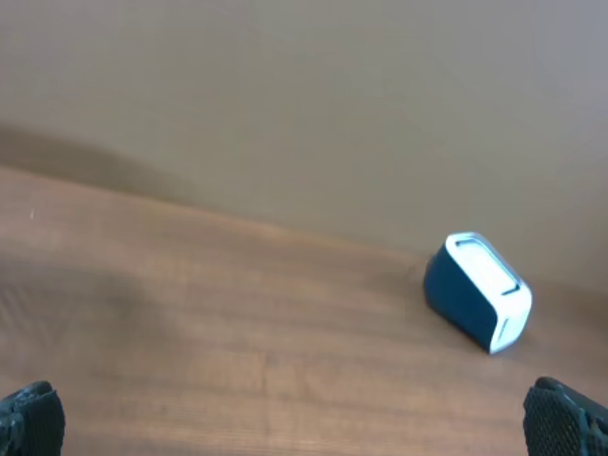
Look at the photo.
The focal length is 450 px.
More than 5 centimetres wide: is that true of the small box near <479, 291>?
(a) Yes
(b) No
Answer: (a) Yes
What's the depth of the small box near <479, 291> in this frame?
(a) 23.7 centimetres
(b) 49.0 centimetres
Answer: (b) 49.0 centimetres
